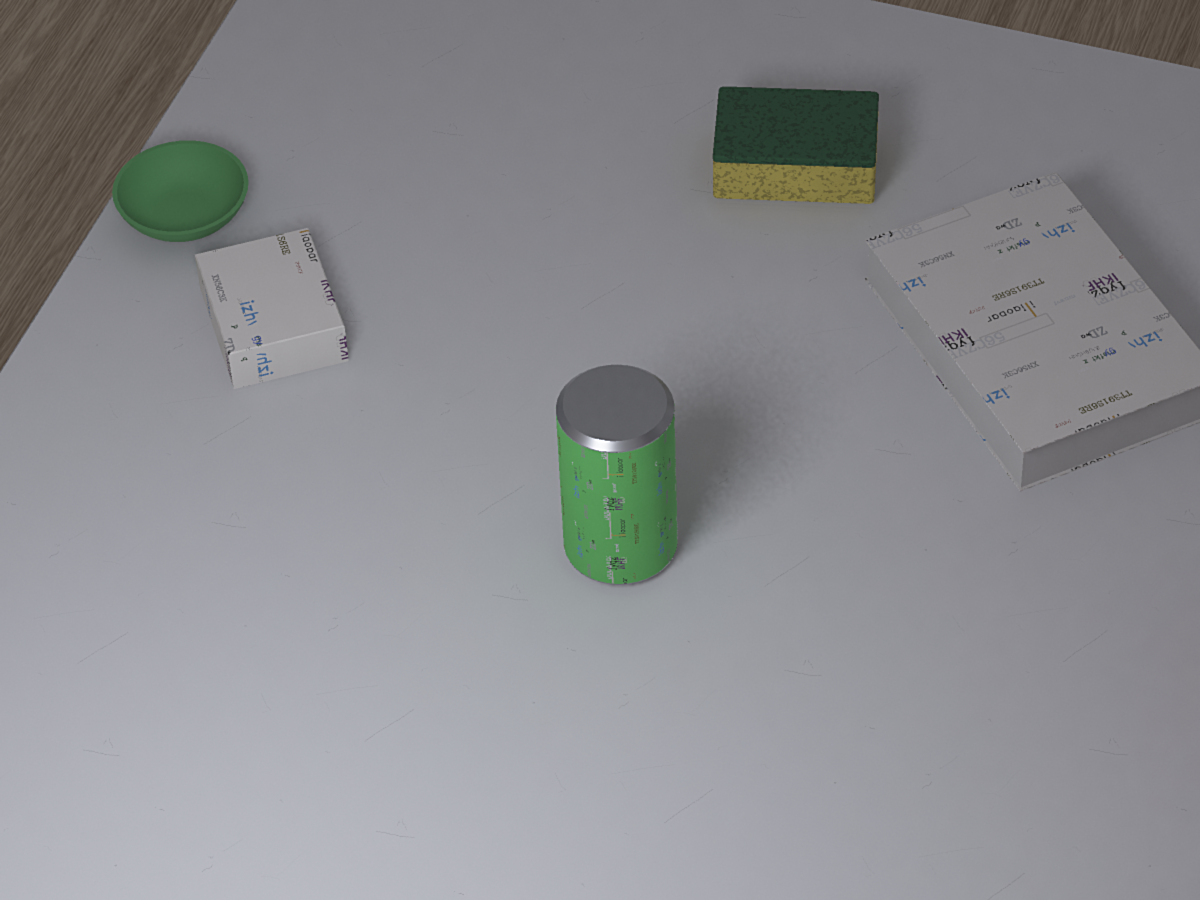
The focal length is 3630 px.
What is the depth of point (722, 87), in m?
2.307
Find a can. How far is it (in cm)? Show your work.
Position in the image: (617, 473)
Edges: (560, 476), (675, 473)
Size in the image = √((675 − 560)² + (476 − 473)²) = 115 px
Actual size ≈ 6.4 cm
Depth = focal length × actual size / size in the image = 3630 × 6.4 / 115 = 202.0 cm
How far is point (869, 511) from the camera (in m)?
2.114
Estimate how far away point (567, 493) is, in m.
2.043
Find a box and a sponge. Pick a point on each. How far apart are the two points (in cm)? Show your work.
Box: at (271, 308), depth ≈ 219.6 cm
Sponge: at (795, 145), depth ≈ 226.9 cm
Difference across the image ≈ 33.8 cm
Depth difference = 226.9 − 219.6 = 7.3 cm
Distance = √(difference across the image² + depth difference²) = √(33.8² + 7.3²) = 34.6 cm
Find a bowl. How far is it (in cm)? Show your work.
Position in the image: (180, 190)
Edges: (112, 191), (247, 191)
Size in the image = 247 − 112 = 135 px
Actual size ≈ 8.5 cm
Depth = focal length × actual size / size in the image = 3630 × 8.5 / 135 = 228.6 cm
